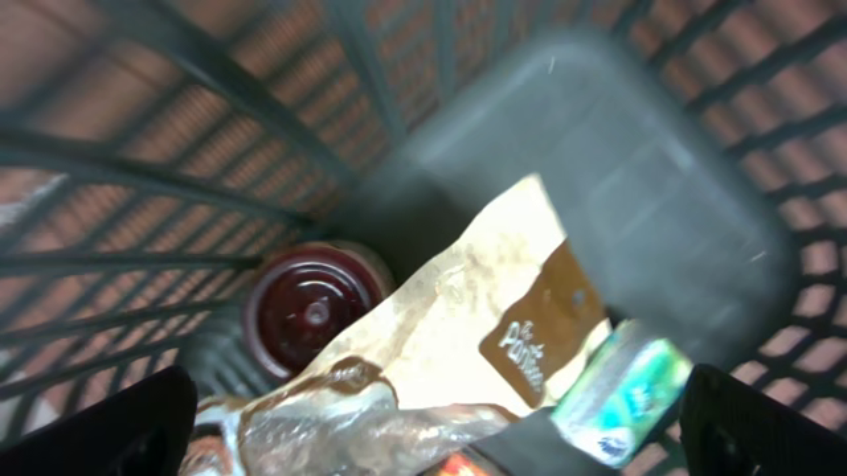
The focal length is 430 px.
Tell me how long the pale green packet is, end to end. Give it in cm. Leave out the unit.
Answer:
7.6
